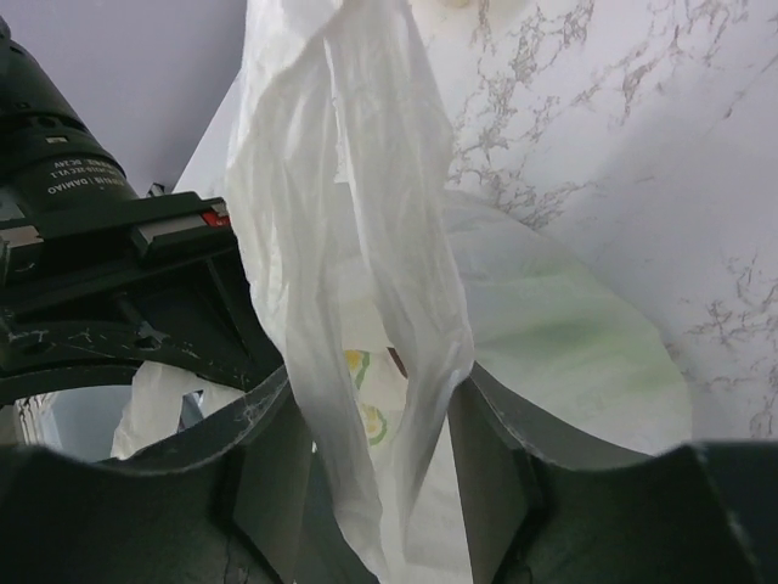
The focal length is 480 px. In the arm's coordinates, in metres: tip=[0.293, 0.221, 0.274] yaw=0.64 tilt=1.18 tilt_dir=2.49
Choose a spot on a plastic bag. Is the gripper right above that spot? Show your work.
Plastic bag: at (355, 51)
Where the gripper would land: (380, 359)
Gap right in the image ≈ 0.030 m (measured parallel to the ground, though from here the point appears left of the landing spot)
Gap up in the image ≈ 0.062 m
Image right, in the arm's axes = (cos(yaw), sin(yaw)) = (cos(0.64), sin(0.64)) = (0.802, 0.597)
Image up, in the arm's axes = (-sin(yaw), cos(yaw)) = (-0.597, 0.802)
Move = gap right × image right + gap up × image up = 0.030 × (0.802, 0.597) + 0.062 × (-0.597, 0.802) = (-0.013, 0.068) m
Target = tip + move = (0.293, 0.221) + (-0.013, 0.068) = (0.280, 0.289) m
Length of the move = √((-0.013)² + 0.068²) = 0.069 m
Lined up (within 0.02 m)? 0.069 ≥ 0.02, so no
